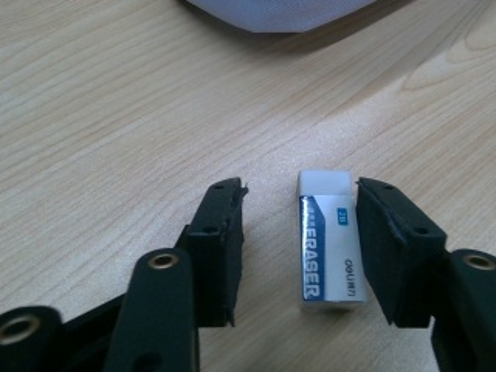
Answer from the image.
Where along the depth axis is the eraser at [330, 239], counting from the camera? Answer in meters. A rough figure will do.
0.09 m
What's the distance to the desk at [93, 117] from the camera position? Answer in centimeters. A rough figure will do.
14 cm
